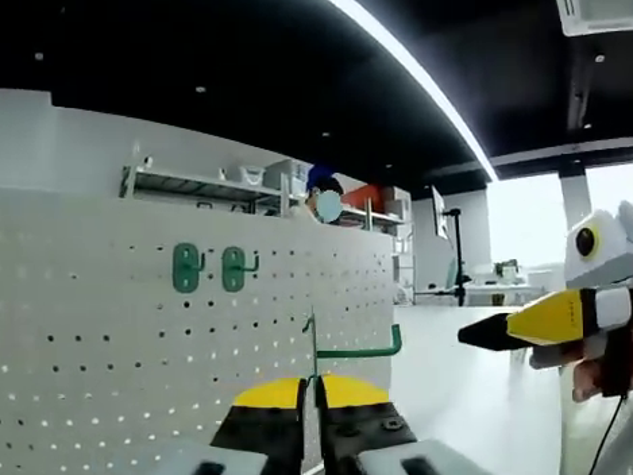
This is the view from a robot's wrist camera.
Input: Taking 1000 centimetres as the threshold, is pixel <398, 200> beyond it from the camera?
Output: No
Input: What's the depth to pixel <296, 386>, in centimetres? Round it. Say it as you would aloud.
Output: Nine centimetres
Input: From the camera, how far is pixel <501, 93>, in centimetres? Round it. Say it as you would aloud.
Output: Two hundred fifty-four centimetres
Input: Which is closer: pixel <109, 142>, pixel <371, 432>?
Output: Pixel <371, 432>
